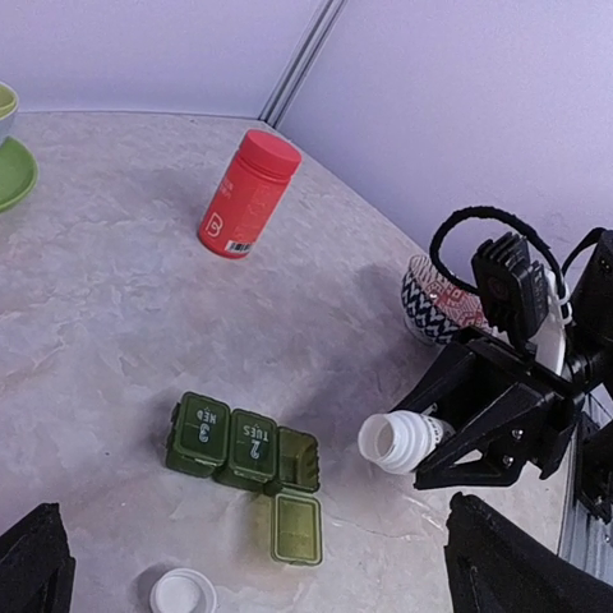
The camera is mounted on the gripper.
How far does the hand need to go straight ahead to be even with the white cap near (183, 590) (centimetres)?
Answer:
Approximately 4.3 cm.
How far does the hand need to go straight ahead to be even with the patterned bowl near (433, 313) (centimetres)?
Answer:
Approximately 29.7 cm.
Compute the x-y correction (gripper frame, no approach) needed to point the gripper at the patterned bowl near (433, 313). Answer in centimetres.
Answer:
Move 17.2 cm right and 9.6 cm down.
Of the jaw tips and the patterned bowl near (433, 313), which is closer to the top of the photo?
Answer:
The patterned bowl near (433, 313) is closer to the top edge than the jaw tips.
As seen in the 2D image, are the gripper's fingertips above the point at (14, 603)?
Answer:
Yes.
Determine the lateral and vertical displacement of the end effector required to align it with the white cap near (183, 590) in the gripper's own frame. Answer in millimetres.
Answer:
Go 33 mm left and 113 mm down.
